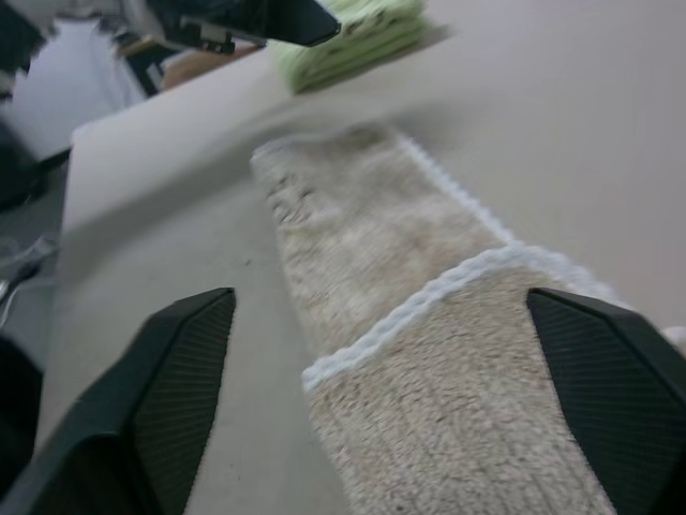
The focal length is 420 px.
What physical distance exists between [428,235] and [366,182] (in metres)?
0.065

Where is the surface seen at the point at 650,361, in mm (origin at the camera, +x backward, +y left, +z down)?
(-63, -48, 15)

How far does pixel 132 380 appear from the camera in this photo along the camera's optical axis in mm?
60

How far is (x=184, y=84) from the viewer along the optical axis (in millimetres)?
582

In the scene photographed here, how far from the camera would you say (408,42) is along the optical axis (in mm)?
445

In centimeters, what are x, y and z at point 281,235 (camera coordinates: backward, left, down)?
(-26.4, 3.4, -1.5)

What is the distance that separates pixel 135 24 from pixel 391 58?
0.261m

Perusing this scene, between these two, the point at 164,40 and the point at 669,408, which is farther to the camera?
the point at 164,40

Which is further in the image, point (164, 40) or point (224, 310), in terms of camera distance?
point (164, 40)

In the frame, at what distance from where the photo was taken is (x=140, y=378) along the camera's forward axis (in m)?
0.061

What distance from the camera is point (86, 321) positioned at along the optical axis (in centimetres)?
26.8

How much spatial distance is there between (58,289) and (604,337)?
1.114 ft

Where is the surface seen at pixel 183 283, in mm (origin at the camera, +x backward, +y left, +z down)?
(-261, 95, 15)

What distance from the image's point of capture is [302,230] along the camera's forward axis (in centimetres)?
25.7

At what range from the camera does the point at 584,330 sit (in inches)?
3.10

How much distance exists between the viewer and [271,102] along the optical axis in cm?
44.3

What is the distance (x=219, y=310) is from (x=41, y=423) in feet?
0.653

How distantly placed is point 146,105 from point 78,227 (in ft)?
0.896

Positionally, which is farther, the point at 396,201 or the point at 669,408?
the point at 396,201

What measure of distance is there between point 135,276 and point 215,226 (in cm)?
6.3

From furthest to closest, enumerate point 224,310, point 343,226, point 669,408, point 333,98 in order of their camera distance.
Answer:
point 333,98
point 343,226
point 224,310
point 669,408

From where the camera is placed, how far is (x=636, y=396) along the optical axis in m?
0.065

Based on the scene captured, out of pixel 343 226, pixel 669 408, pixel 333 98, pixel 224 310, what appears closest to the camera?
pixel 669 408
